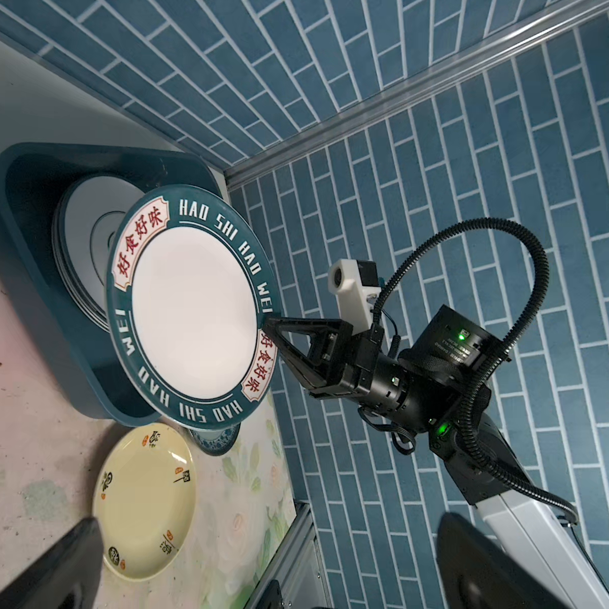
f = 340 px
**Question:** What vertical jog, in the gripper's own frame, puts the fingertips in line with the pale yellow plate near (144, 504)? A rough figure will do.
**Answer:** 26cm down

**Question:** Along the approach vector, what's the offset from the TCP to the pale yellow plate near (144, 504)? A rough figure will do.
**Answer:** 21cm

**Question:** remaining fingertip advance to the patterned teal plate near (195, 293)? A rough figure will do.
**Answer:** 20cm

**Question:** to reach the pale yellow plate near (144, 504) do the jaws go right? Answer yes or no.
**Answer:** no

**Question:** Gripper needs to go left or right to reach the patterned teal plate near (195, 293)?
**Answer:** left

